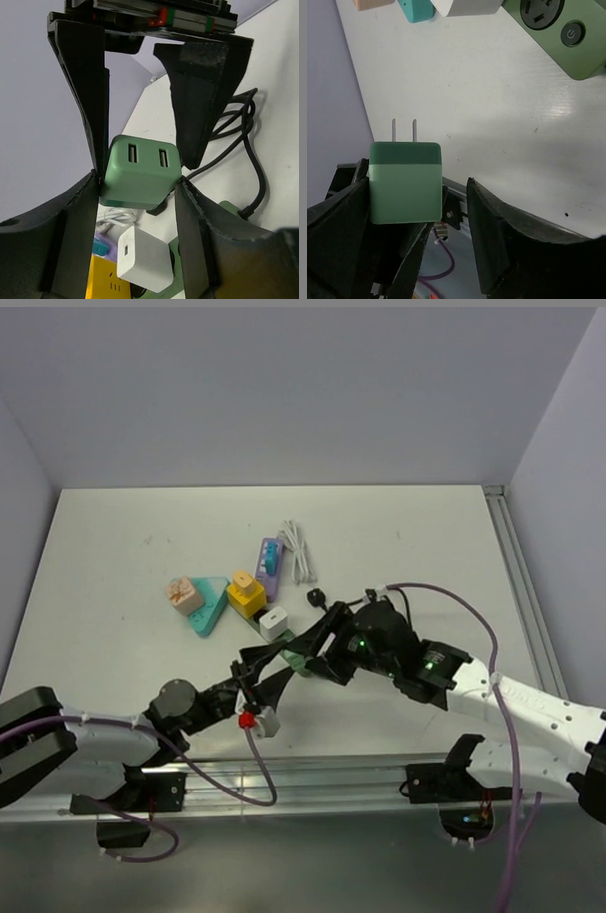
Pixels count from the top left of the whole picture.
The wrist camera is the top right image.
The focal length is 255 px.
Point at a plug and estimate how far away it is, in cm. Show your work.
Position in the image: (406, 184)
Edge pixels: (369, 172), (441, 169)
Apparent span = √((441 − 369)² + (172 − 169)²) = 72 px
Actual span ≈ 3.9 cm
Depth = focal length × actual span ÷ apparent span = 255 × 3.9 ÷ 72 = 13.8 cm
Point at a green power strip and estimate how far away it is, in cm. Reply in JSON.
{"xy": [566, 32], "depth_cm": 18.2}
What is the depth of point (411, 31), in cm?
40.5
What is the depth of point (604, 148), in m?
0.216
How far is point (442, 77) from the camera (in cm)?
37.6
